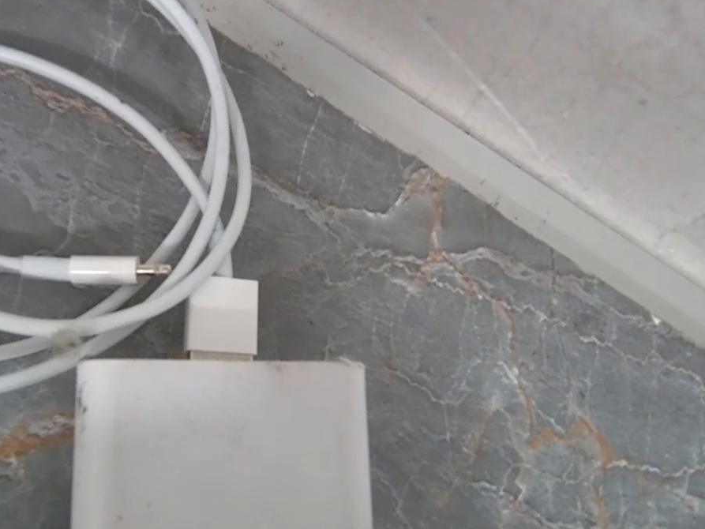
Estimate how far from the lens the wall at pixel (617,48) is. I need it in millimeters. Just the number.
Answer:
147
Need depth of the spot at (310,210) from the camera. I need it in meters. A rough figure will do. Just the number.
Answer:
0.13
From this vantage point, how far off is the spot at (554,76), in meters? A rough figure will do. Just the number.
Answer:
0.16
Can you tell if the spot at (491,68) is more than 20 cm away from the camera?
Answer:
no
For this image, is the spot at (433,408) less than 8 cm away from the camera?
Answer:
no
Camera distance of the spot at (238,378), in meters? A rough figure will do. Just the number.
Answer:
0.09
